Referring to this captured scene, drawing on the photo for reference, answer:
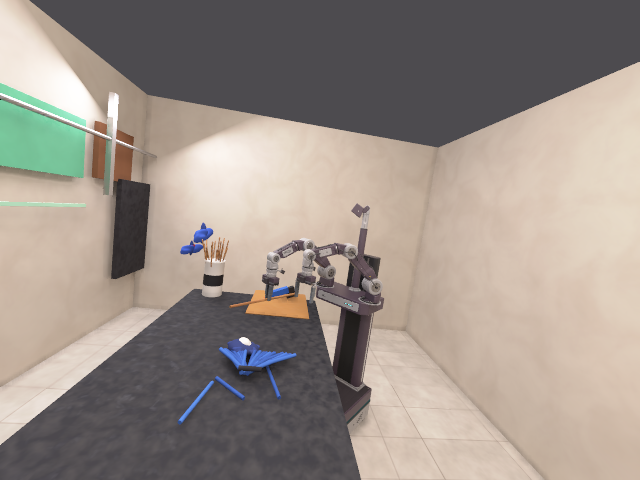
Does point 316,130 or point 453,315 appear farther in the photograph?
point 316,130

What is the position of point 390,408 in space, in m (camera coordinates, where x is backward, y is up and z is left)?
(-2.155, -1.388, -0.581)

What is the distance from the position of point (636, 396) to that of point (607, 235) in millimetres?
848

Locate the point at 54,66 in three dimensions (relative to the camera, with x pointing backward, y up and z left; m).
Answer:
(-1.916, 1.270, 1.944)

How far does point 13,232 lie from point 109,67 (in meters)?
1.699

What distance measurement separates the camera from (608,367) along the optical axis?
4.754ft

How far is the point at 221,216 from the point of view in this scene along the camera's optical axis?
332.7 cm

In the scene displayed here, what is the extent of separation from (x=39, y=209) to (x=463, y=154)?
3.917m

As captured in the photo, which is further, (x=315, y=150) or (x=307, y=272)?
(x=315, y=150)

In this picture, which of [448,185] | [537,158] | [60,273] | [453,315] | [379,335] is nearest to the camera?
[537,158]

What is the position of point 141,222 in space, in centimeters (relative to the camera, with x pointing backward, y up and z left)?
(-310.7, 20.8, 212.0)

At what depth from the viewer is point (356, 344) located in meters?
1.946

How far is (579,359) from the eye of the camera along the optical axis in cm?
159.1

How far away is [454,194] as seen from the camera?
9.963 feet

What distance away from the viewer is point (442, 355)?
9.456ft

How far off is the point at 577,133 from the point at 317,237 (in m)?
2.564

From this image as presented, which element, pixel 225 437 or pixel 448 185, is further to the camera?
pixel 448 185

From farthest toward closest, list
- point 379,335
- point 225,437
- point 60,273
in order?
point 379,335 > point 60,273 > point 225,437

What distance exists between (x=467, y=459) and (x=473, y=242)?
5.830ft

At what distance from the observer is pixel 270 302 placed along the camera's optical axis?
213.2cm

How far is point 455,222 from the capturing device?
2.952 meters

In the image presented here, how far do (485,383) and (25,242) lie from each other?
3759 mm

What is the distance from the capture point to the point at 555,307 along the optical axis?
5.798ft
